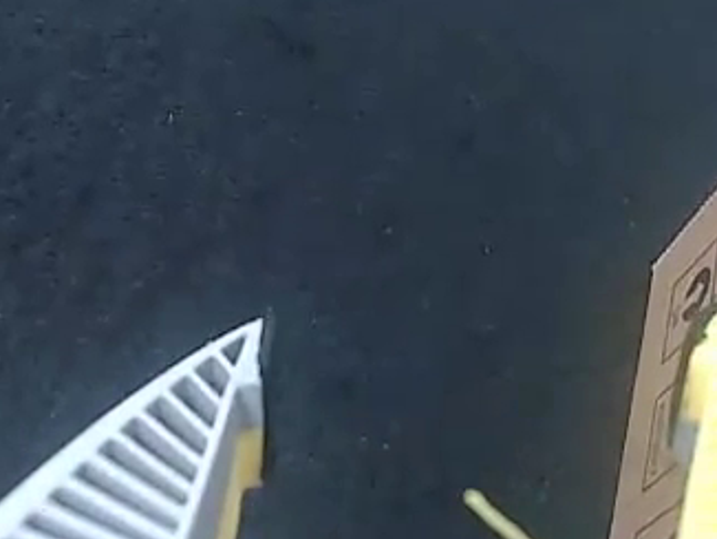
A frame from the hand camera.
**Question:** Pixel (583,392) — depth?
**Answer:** 0.236 metres.

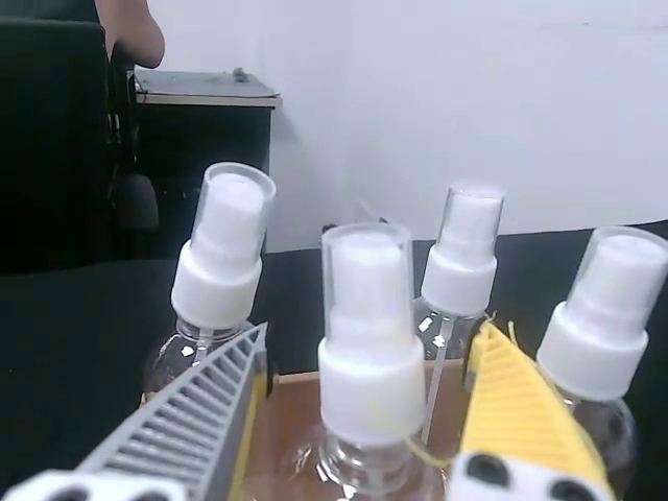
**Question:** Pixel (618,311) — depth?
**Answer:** 0.109 metres.

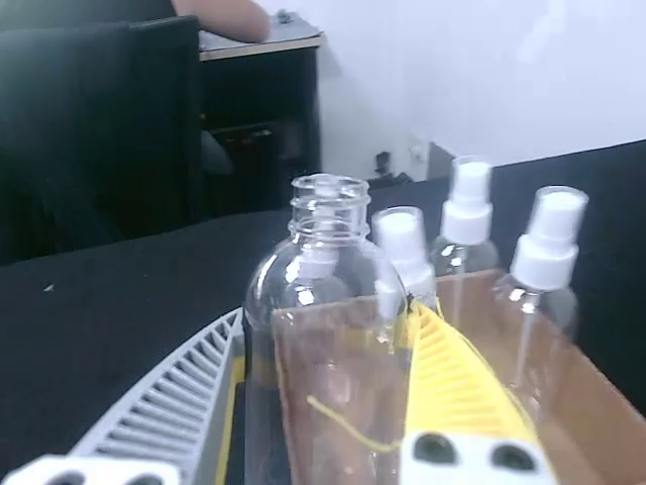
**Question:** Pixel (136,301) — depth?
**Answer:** 0.385 metres.

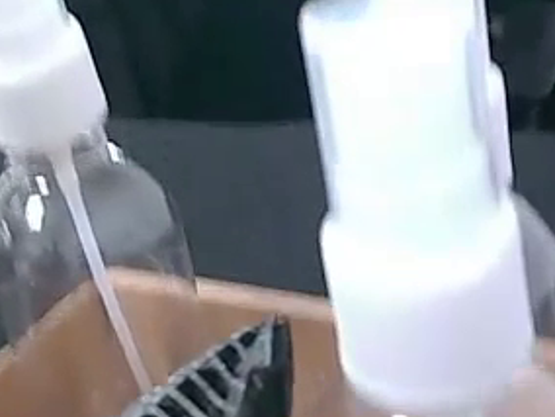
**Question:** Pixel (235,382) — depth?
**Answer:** 0.111 metres.

